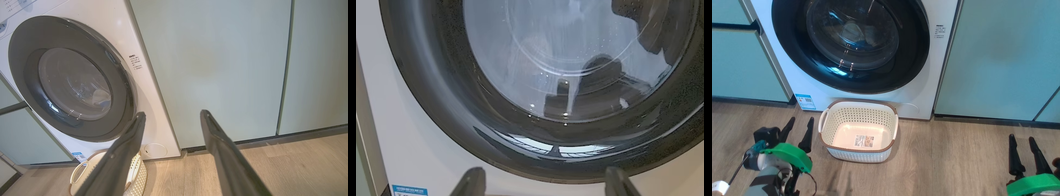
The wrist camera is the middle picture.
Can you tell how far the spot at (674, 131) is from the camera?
42.5cm

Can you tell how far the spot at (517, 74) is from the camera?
45.7cm

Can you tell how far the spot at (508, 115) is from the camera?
46.2cm

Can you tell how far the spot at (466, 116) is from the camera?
45.1cm

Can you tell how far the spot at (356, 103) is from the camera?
49.5cm

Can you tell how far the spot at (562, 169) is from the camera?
46.9cm

